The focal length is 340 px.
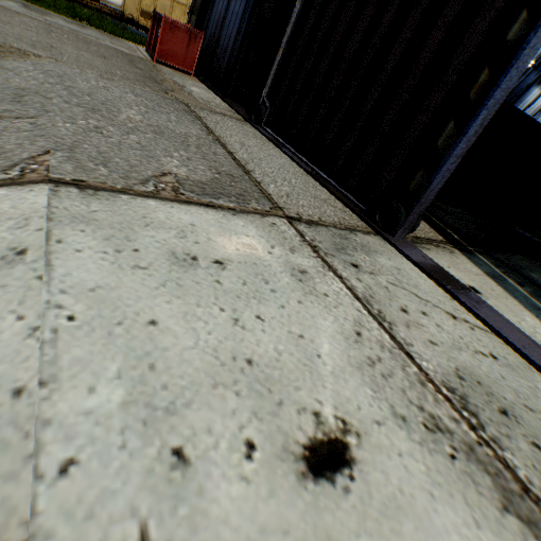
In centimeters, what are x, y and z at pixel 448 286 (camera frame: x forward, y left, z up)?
(384, -193, -16)

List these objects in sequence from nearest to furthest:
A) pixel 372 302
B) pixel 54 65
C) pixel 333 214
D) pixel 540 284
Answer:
1. pixel 372 302
2. pixel 333 214
3. pixel 54 65
4. pixel 540 284

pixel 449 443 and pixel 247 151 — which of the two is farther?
pixel 247 151

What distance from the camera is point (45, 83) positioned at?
4.15m

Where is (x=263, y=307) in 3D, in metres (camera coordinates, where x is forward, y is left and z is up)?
(2.27, 0.05, -0.23)

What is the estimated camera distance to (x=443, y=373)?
2.53 m

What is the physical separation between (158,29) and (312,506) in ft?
37.7

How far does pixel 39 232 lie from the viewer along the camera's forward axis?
76.6 inches

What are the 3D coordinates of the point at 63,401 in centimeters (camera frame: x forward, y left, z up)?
(129, 79, -50)

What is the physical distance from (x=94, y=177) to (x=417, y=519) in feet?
9.84

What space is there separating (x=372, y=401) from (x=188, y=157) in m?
3.30

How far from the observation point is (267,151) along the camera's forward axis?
232 inches

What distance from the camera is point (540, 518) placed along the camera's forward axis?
186 cm

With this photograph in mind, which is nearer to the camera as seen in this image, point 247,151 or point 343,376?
point 343,376

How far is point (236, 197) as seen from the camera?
3581 millimetres

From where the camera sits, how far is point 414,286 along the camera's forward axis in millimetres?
3591

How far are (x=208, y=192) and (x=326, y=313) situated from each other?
5.76 feet

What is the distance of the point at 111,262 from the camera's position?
1993 millimetres

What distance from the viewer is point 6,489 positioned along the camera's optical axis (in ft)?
3.43

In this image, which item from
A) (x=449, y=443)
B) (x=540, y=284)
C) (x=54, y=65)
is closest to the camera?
(x=449, y=443)

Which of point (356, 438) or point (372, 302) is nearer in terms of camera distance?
point (356, 438)

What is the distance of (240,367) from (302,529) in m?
0.70

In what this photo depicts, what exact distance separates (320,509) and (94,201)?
2329 mm
